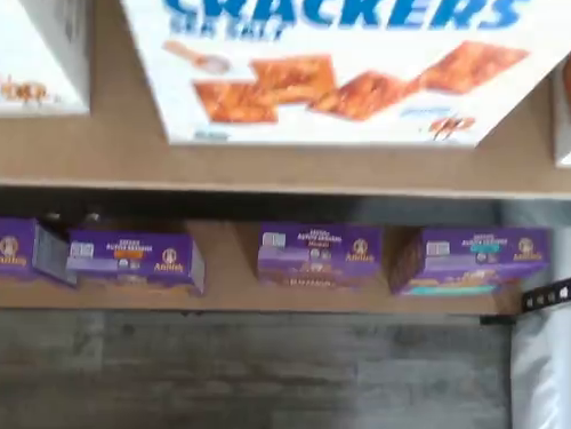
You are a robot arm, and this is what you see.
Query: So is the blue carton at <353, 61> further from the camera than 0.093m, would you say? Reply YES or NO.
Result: YES.
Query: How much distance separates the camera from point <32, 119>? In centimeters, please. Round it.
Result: 32cm.
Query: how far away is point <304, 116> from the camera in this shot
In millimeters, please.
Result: 280mm.
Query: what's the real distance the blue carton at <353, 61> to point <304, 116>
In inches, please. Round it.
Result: 2in.
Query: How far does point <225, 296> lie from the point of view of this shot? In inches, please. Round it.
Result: 38in.
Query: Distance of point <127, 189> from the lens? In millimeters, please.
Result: 325mm.
